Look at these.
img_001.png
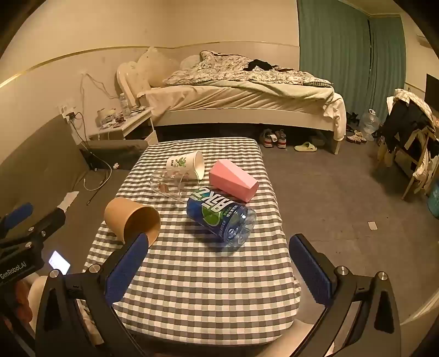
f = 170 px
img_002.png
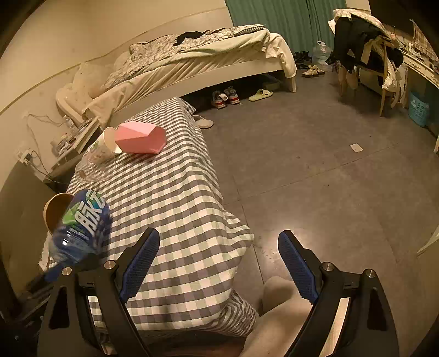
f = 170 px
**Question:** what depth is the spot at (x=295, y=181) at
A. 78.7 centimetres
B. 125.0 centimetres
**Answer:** A

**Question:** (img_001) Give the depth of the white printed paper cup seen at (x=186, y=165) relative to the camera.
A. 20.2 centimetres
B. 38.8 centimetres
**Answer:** B

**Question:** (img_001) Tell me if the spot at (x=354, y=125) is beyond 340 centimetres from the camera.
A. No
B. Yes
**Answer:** A

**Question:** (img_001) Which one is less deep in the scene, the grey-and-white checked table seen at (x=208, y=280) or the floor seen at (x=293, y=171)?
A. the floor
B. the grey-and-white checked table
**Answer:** B

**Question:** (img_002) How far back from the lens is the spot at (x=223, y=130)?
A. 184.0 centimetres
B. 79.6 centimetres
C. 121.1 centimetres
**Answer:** C

